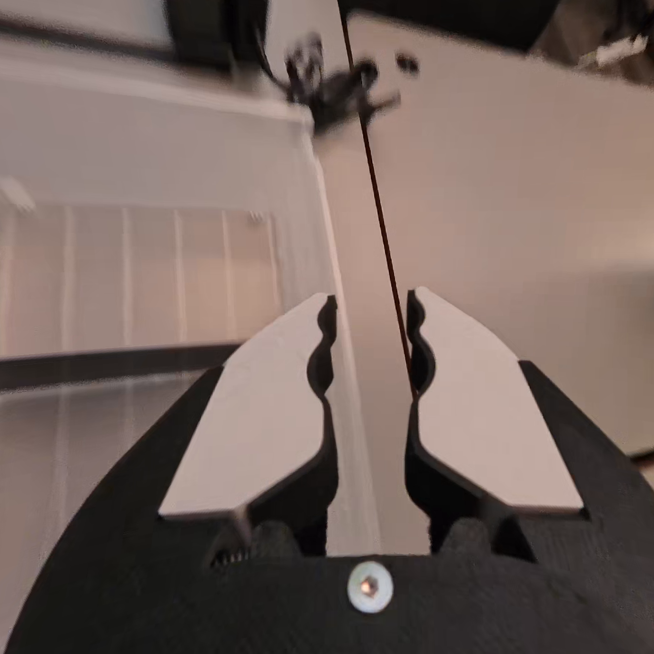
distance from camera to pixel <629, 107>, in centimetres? 58.8 centimetres
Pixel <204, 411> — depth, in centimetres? 8.7 centimetres
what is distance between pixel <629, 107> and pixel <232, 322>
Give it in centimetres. 75.3 centimetres
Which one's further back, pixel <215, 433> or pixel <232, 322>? pixel <232, 322>
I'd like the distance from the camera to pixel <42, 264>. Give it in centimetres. 29.0 centimetres
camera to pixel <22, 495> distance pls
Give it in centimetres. 25.3 centimetres
